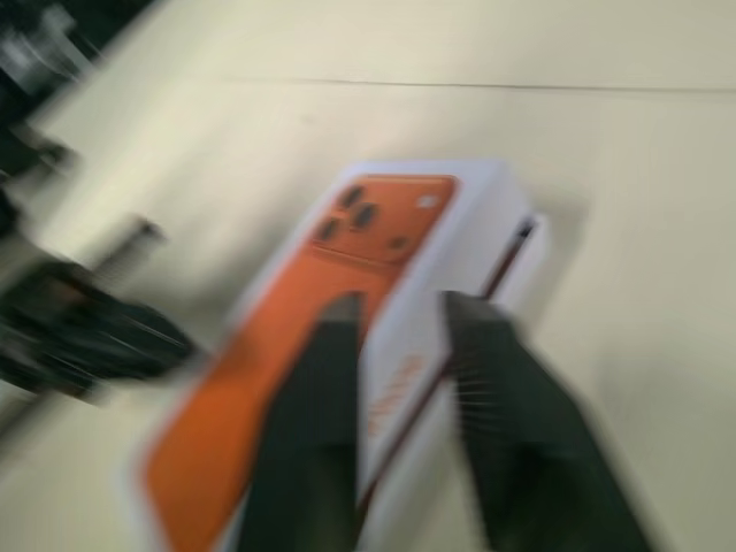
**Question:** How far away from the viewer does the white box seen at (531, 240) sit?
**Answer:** 16.6 centimetres

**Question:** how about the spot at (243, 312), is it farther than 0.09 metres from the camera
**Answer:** Yes

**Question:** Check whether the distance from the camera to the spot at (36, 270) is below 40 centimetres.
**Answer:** Yes

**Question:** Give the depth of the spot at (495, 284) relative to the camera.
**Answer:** 15.5 centimetres

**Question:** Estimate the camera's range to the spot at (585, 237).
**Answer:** 17.5 centimetres

